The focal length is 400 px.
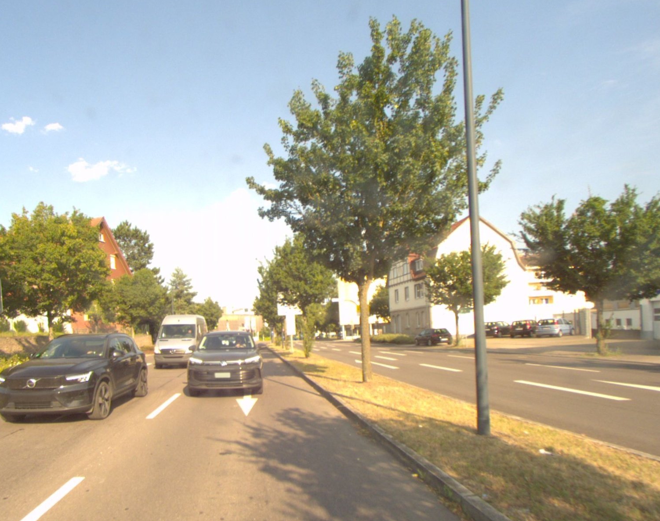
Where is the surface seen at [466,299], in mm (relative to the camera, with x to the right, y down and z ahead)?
(9071, 2933, 30412)

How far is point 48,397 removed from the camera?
5.56 metres

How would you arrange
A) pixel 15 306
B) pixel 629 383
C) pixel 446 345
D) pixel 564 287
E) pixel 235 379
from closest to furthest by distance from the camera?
pixel 235 379 < pixel 629 383 < pixel 15 306 < pixel 564 287 < pixel 446 345

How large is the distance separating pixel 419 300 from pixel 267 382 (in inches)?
1356

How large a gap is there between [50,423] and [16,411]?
1.85 ft

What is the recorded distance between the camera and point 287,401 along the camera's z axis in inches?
352

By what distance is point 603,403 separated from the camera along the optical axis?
29.4ft

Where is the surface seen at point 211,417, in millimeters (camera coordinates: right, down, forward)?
(-2335, 3044, 7209)

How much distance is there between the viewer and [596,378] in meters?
13.0

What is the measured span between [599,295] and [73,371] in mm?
21093

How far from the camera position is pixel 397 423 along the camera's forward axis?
632cm

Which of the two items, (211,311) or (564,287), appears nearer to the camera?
(564,287)

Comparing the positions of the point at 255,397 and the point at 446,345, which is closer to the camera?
the point at 255,397

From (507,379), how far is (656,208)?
34.7 ft

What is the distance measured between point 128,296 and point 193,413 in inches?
948

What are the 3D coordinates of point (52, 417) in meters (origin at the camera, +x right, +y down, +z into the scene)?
(-4.53, 2.49, 5.47)

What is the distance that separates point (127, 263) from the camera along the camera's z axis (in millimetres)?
43979

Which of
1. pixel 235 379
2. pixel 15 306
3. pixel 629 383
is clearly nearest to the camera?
pixel 235 379

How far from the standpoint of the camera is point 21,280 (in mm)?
17644

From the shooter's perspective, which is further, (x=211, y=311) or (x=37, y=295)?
(x=211, y=311)

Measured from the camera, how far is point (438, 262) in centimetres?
3277

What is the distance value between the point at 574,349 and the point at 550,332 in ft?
34.2

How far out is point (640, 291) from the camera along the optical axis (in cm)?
2057
